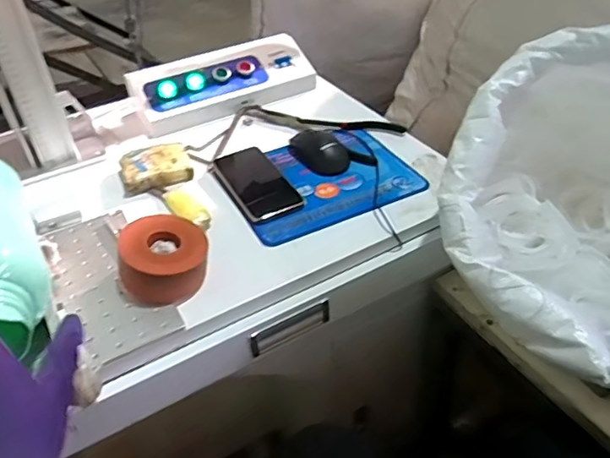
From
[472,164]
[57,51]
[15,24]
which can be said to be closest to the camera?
[472,164]

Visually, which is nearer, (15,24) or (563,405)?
(563,405)

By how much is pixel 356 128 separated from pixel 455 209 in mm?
335

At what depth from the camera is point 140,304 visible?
0.61 metres

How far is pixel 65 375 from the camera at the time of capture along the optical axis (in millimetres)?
420

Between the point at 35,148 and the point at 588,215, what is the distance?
0.77 metres

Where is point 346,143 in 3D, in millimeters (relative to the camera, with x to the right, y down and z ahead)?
(65, -133, 838)

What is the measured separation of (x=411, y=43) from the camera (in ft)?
4.04

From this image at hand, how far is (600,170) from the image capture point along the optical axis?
25.39 inches

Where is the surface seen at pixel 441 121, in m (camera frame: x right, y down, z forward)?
(0.285, -0.225, 1.130)

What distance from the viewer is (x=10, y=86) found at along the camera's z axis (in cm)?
75.5

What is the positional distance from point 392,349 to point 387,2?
0.77m

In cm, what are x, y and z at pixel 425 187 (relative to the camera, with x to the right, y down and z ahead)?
(16.7, -5.8, 75.3)

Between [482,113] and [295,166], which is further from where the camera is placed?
[295,166]

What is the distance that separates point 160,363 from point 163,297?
0.248 feet

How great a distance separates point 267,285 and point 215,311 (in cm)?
7.0

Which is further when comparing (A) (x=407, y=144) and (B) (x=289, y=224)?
(A) (x=407, y=144)

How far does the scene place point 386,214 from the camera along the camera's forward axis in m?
0.71

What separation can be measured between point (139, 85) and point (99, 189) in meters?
0.22

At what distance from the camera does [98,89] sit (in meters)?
2.02

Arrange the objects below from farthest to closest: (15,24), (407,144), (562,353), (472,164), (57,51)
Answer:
(57,51)
(407,144)
(15,24)
(472,164)
(562,353)

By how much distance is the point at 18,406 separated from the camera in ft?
1.28

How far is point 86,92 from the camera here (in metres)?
2.00
